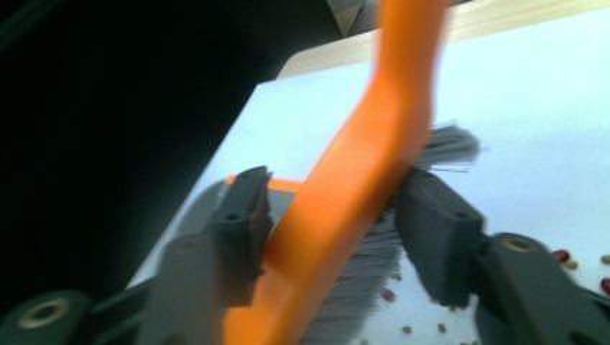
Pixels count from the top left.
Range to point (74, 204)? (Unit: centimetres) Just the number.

64.4

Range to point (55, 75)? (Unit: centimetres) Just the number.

64.1

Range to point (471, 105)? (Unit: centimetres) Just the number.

26.3

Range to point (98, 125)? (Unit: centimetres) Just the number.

68.1

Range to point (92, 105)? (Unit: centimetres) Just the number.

67.7

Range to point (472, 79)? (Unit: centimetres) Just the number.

27.8

